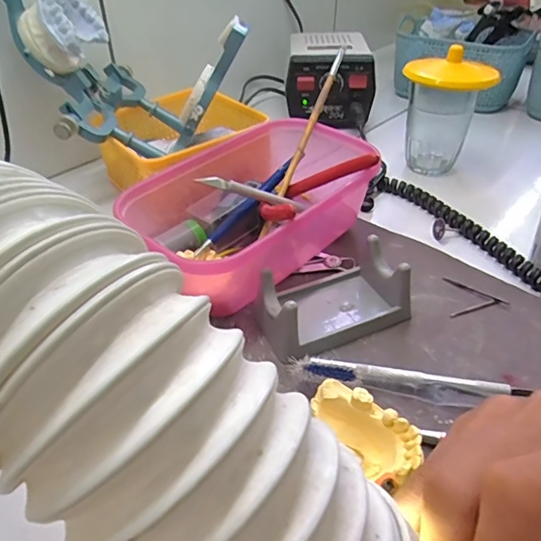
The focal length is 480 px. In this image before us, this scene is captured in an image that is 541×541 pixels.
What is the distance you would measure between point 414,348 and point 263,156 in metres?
0.233

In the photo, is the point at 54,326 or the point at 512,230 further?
the point at 512,230

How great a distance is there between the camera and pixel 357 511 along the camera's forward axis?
10.4cm

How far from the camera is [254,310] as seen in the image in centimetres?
33.2

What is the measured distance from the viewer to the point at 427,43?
60.3 cm

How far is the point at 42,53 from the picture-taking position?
390mm

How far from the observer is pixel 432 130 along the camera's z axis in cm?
46.5

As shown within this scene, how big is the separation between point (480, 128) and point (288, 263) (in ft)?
1.268

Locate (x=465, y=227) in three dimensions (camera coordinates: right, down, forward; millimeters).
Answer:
(164, -36, 403)

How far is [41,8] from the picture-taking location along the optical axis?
0.373 m

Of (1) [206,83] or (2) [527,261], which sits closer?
(2) [527,261]

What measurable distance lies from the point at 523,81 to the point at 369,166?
1.765 ft

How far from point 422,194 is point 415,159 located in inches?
2.83

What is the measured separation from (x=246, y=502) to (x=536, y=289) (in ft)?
1.078

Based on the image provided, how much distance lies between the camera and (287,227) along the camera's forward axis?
0.993 ft

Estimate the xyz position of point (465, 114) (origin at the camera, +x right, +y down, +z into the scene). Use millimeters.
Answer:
(180, -144, 441)

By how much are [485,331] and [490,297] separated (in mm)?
33

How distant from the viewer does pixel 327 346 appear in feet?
1.001

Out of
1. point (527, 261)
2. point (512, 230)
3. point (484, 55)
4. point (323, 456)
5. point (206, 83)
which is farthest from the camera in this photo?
point (512, 230)

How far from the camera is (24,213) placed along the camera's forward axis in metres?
0.099

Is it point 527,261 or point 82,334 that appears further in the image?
point 527,261

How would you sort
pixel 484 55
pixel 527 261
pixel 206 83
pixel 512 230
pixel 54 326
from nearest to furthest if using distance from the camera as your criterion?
pixel 54 326
pixel 527 261
pixel 206 83
pixel 484 55
pixel 512 230

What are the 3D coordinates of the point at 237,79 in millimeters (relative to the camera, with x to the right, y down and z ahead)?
(-48, -279, 697)
